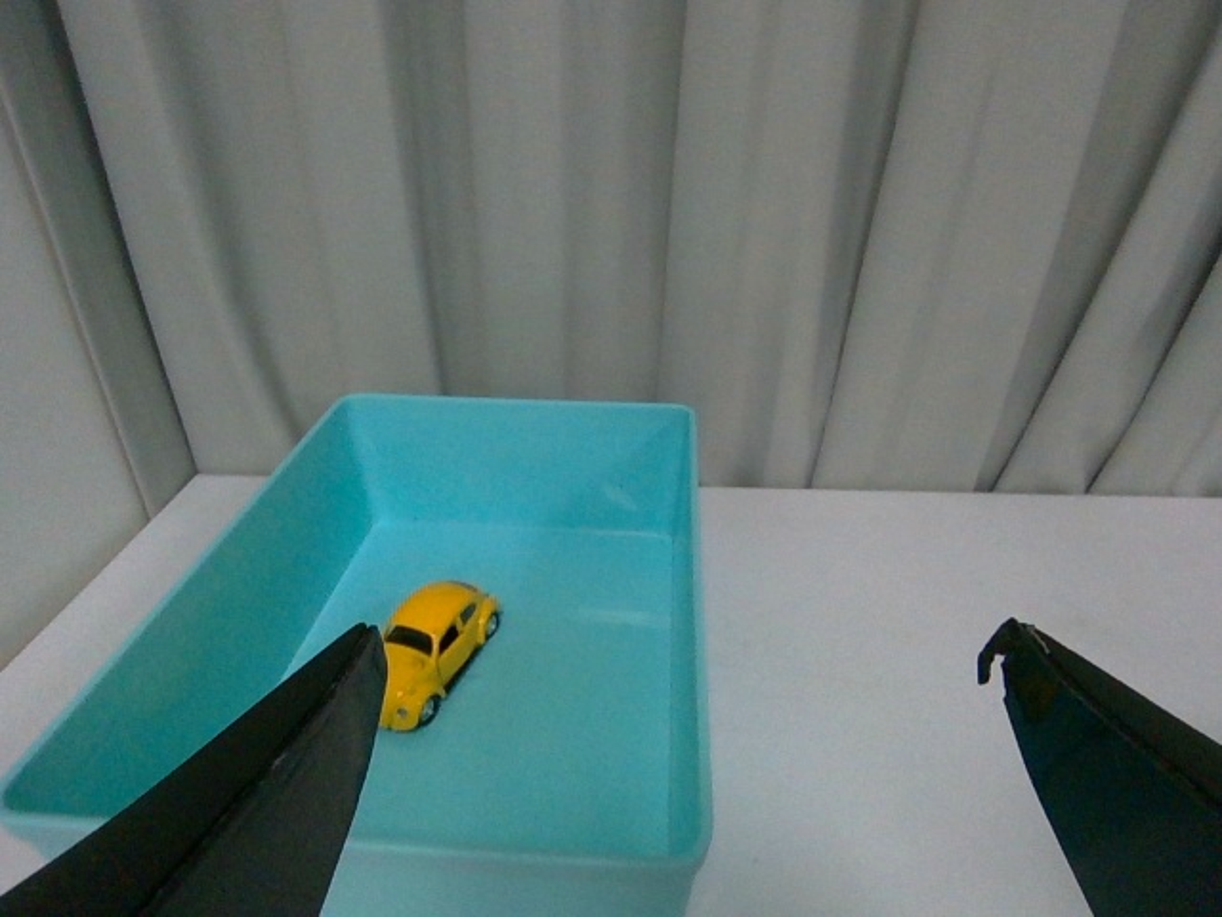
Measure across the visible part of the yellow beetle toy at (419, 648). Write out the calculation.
Real span ~ 4.7 cm
Edge pixels: (387, 625), (457, 676)
Apparent span = sqrt((457 - 387)**2 + (676 - 625)**2) = 87 px
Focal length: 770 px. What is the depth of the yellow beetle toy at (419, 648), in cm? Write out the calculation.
Depth = focal length * real span / apparent span = 770 * 4.7 / 87 = 41.6 cm
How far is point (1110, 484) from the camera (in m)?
0.574
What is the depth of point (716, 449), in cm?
56.4
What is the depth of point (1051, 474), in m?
0.565
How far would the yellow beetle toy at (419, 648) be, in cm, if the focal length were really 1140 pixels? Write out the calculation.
Depth = focal length * real span / apparent span = 1140 * 4.7 / 87 = 61.6 cm
